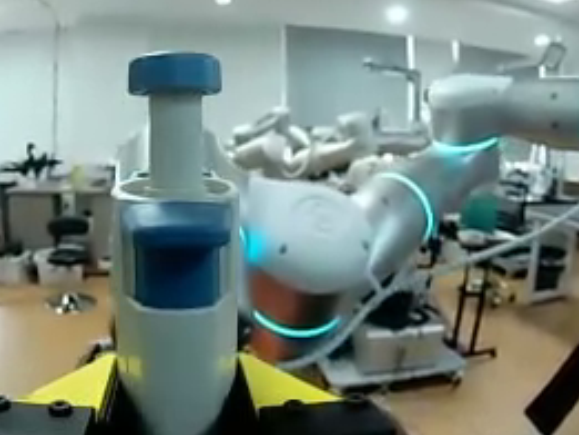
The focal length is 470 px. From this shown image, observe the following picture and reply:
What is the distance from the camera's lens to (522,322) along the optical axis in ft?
10.236

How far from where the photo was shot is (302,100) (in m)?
5.374

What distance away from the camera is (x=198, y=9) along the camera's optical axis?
447.3 cm

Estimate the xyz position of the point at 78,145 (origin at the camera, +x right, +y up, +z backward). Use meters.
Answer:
(-2.292, 0.787, -4.757)

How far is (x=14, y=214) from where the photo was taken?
3.542 meters

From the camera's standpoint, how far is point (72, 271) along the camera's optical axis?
325.4 centimetres

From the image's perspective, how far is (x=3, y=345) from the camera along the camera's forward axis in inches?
89.28

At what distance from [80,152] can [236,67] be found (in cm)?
199.1

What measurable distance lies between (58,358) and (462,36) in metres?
5.550

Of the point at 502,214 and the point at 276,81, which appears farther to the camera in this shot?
the point at 276,81

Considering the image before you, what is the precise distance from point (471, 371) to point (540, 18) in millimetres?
3766

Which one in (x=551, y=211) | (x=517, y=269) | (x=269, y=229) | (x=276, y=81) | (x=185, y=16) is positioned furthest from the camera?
(x=276, y=81)

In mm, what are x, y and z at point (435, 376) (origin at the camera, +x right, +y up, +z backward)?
(833, -856, -2403)

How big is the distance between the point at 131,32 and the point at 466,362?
4545mm

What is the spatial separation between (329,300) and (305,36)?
5.352m

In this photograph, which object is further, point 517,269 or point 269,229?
point 517,269

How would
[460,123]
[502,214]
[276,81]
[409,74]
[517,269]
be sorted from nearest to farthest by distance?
[460,123]
[409,74]
[502,214]
[517,269]
[276,81]

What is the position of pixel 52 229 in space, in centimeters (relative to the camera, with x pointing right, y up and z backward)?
(-170.0, -10.8, -310.1)

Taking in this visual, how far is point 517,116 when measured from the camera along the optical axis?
57.9cm

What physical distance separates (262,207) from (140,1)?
14.465 feet

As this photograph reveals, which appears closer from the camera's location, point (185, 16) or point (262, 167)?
point (262, 167)

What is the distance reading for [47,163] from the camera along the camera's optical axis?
13.453 feet

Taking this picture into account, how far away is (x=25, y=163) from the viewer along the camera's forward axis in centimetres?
391.2
